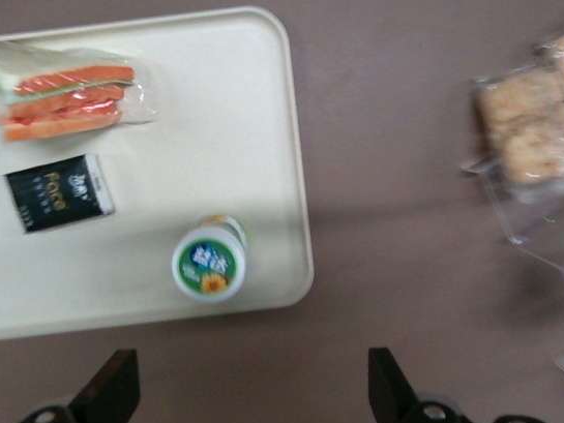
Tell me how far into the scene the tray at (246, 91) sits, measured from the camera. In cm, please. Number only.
35.6
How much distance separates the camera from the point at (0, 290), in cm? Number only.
38.1
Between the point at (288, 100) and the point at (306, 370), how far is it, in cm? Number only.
26.7
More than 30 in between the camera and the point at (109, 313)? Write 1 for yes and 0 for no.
0
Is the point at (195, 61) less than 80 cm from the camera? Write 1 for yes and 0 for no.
1
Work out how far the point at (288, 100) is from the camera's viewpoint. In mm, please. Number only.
358
